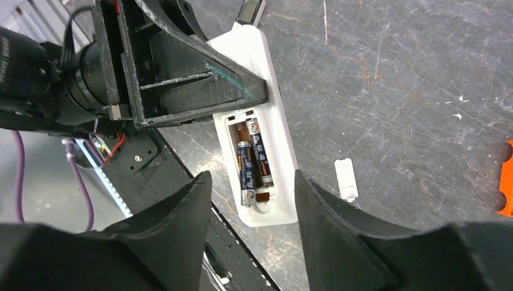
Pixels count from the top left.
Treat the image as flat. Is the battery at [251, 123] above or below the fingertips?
above
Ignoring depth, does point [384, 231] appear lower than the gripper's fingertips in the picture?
yes
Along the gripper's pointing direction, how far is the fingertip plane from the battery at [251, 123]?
1.4 in
